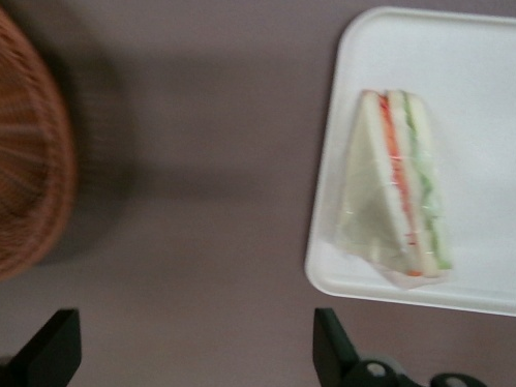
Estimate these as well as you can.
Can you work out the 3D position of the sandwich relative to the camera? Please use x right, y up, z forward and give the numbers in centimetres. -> (11.9, -3.4, 34.0)
